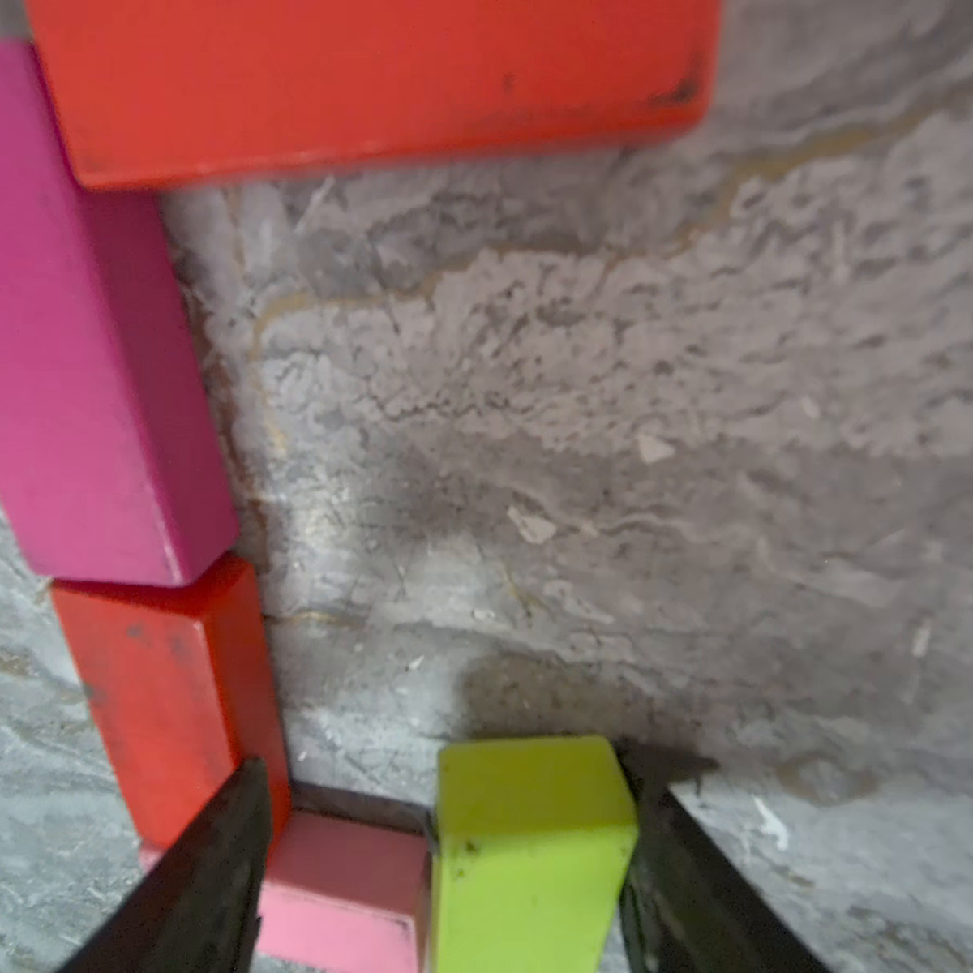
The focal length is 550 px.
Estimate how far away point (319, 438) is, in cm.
8.0
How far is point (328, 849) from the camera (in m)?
0.111
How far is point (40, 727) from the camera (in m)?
0.126
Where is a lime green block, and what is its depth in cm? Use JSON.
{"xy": [537, 822], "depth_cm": 8.2}
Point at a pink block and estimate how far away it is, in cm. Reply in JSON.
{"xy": [35, 272], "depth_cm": 6.0}
